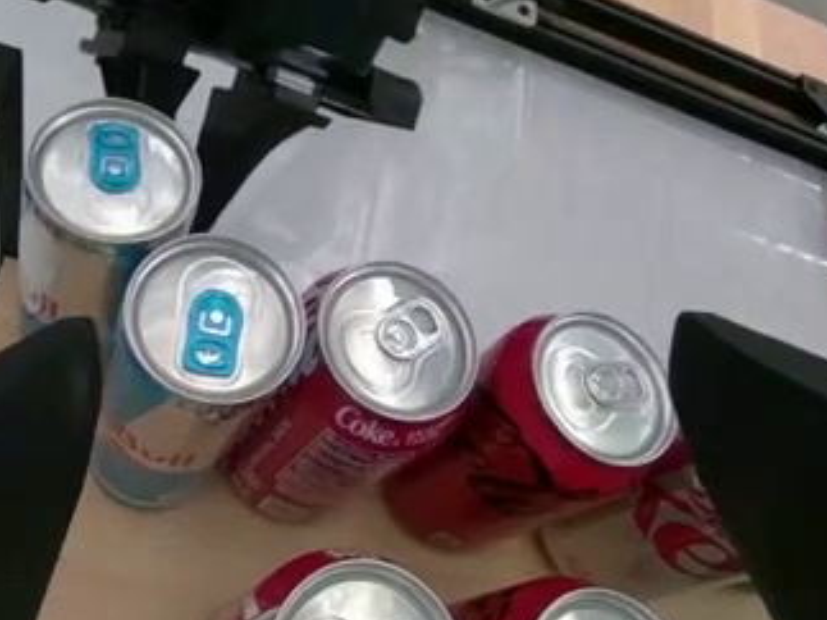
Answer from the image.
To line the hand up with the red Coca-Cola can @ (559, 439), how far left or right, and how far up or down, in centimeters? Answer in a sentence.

You'd go 6.8 centimetres right and 10.0 centimetres down.

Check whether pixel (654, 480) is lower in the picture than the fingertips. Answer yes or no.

Yes.

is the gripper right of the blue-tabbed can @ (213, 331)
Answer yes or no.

yes

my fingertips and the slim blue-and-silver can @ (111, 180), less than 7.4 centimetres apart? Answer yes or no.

no

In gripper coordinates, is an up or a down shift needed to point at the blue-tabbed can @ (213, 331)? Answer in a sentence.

The gripper should go down.

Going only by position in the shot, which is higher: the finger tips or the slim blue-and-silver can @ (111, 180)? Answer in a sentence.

In the shot, the slim blue-and-silver can @ (111, 180) appears higher than the finger tips.

